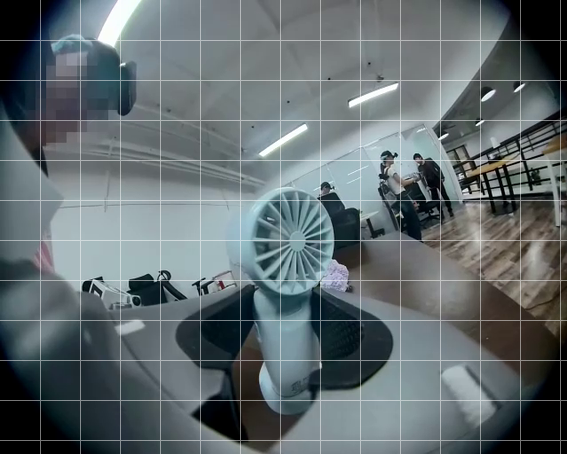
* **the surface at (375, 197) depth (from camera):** 2.89 m
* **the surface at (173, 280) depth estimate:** 1.68 m
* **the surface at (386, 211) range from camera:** 2.81 m
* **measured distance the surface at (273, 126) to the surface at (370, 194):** 2.94 m
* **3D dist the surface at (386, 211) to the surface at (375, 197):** 0.42 m
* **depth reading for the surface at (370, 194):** 2.93 m
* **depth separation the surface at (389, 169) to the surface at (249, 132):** 1.44 m
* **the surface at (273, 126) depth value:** 2.80 m
